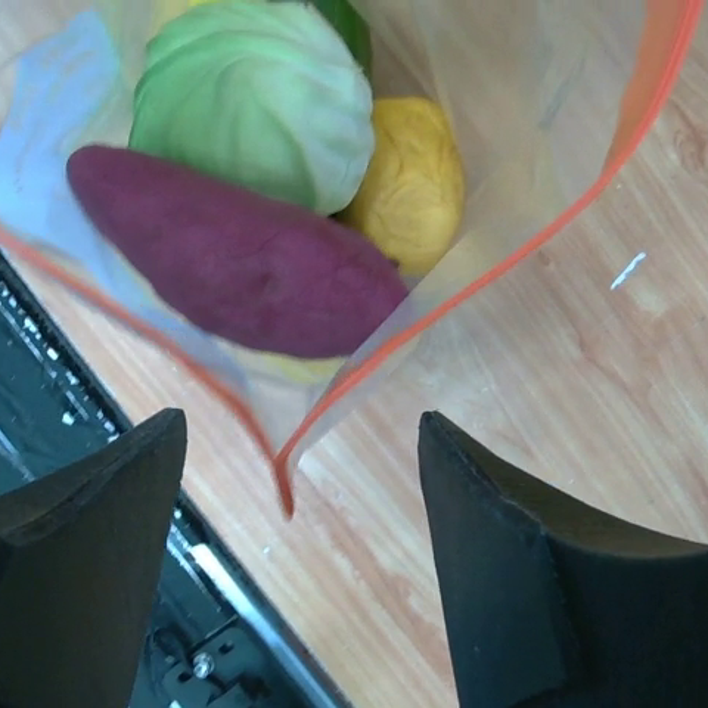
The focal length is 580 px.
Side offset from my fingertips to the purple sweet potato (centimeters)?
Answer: 1.1 cm left.
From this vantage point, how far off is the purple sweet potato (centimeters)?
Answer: 16.4 cm.
